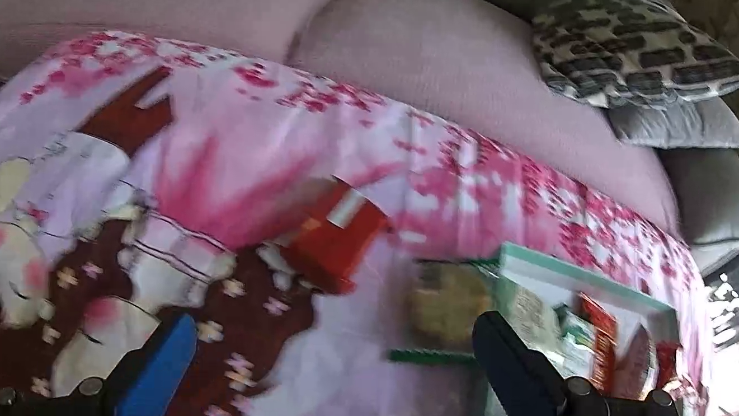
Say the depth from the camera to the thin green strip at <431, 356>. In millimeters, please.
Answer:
193 millimeters
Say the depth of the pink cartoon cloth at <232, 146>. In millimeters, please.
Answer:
262 millimeters
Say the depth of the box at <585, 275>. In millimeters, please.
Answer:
236 millimeters
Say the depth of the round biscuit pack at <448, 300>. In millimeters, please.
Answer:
203 millimeters
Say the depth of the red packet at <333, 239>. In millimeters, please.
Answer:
213 millimeters
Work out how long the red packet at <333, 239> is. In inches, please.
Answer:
2.6 inches
